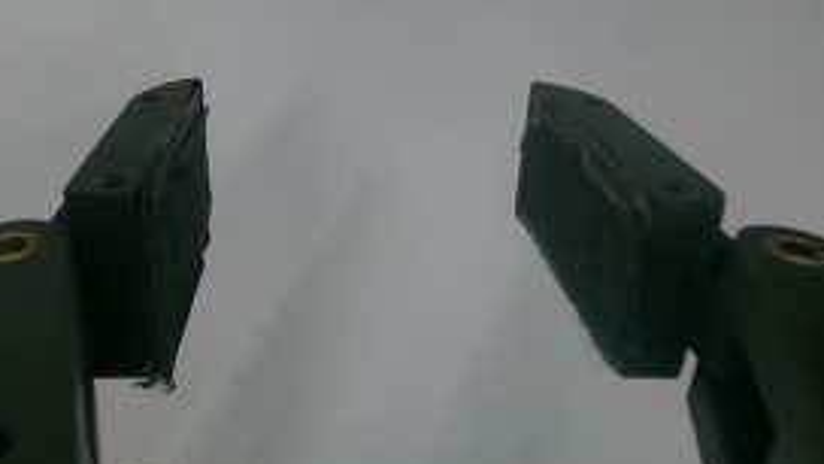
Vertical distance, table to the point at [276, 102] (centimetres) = 0.0
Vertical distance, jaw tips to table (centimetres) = 7.0
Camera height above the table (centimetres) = 17.1
